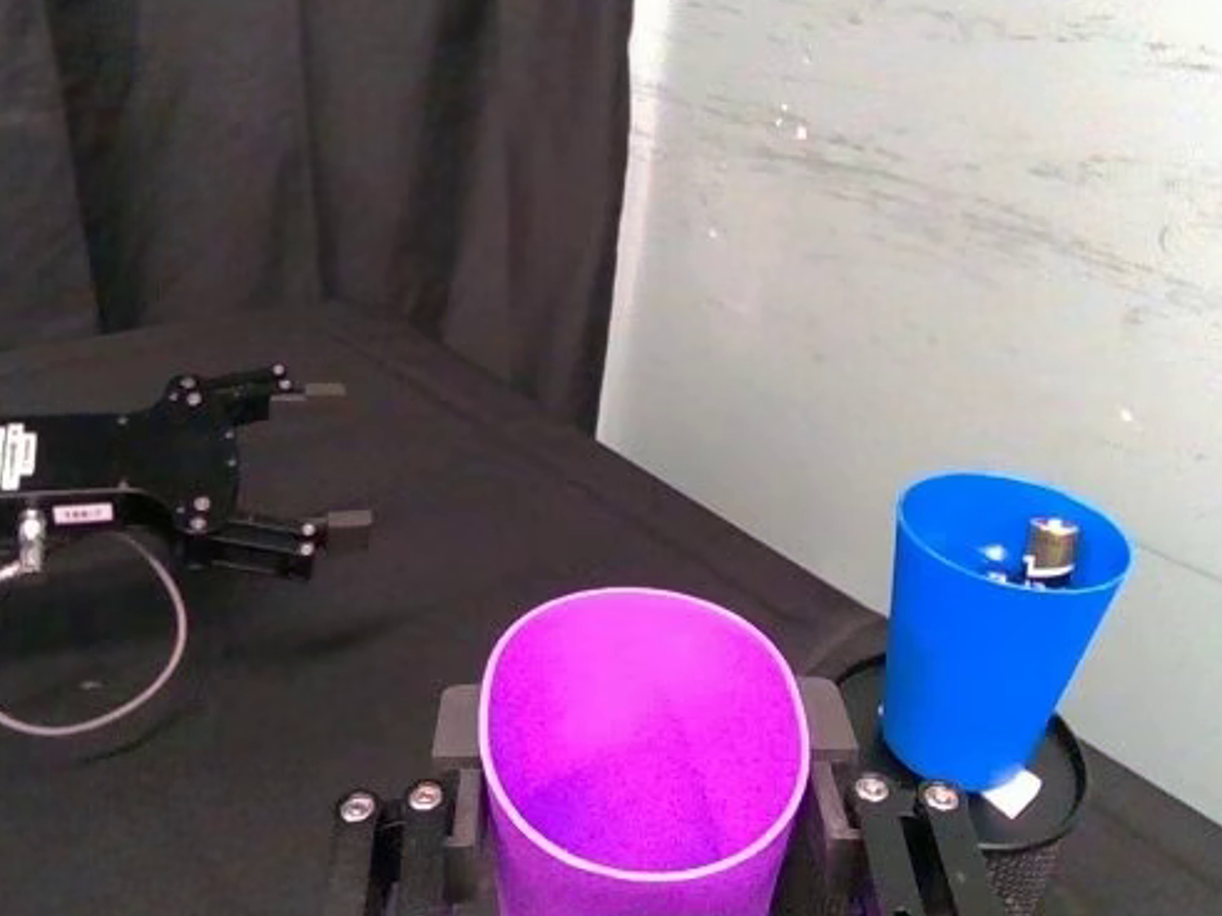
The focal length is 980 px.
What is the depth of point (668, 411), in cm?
107.1
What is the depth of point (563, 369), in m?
1.05
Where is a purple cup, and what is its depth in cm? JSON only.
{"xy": [643, 713], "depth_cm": 16.8}
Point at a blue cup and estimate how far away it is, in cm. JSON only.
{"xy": [984, 650], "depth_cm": 26.5}
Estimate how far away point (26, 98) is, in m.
0.70
